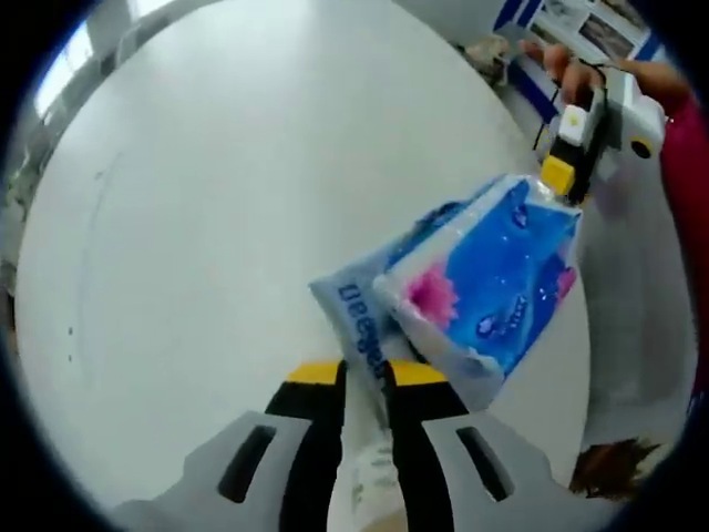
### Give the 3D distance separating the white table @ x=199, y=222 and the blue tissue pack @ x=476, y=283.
roughly 7.6 inches

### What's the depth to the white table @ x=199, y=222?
roughly 5.8 inches

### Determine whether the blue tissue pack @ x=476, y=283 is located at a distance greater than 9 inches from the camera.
no

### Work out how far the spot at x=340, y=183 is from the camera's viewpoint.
roughly 6.9 inches

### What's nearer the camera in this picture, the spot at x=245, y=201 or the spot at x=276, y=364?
the spot at x=276, y=364

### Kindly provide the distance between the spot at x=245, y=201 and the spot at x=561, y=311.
roughly 12.4 inches

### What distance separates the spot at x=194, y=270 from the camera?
roughly 5.4 inches

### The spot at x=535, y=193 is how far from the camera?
roughly 5.0 inches

